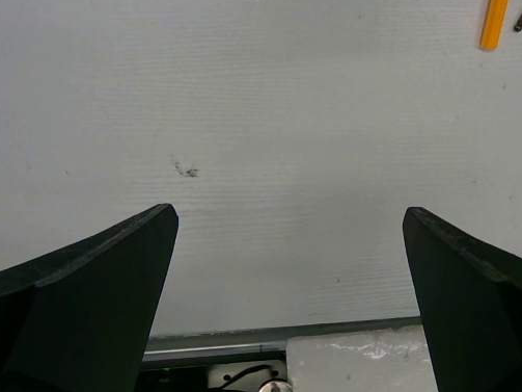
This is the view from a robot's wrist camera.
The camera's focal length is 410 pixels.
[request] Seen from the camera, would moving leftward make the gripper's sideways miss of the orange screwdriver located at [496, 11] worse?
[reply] yes
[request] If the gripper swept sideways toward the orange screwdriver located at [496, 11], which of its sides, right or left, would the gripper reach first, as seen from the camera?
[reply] left
